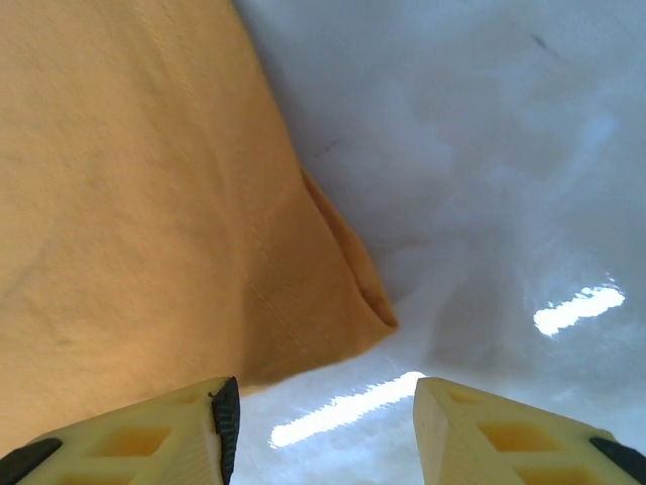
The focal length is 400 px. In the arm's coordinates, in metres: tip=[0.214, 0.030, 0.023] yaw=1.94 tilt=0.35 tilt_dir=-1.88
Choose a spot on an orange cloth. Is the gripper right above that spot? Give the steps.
Orange cloth: at (174, 252)
Where the gripper would land: (340, 364)
Gap right in the picture ~ -0.049 m
Gap up in the picture ~ 0.029 m
Picture right, in the arm's axes = (cos(yaw), sin(yaw)) = (cos(1.94), sin(1.94)) = (-0.361, 0.933)
Picture up, in the arm's axes = (-sin(yaw), cos(yaw)) = (-0.933, -0.361)
Move = gap right * picture right + gap up * picture up = -0.049 * (-0.361, 0.933) + 0.029 * (-0.933, -0.361) = (-0.009, -0.056) m
Target = tip + move = (0.214, 0.030) + (-0.009, -0.056) = (0.205, -0.026) m
Length of the move = sqrt((-0.009)**2 + (-0.056)**2) = 0.057 m
Lined up (within 0.02 m)? 0.057 >= 0.02, so no
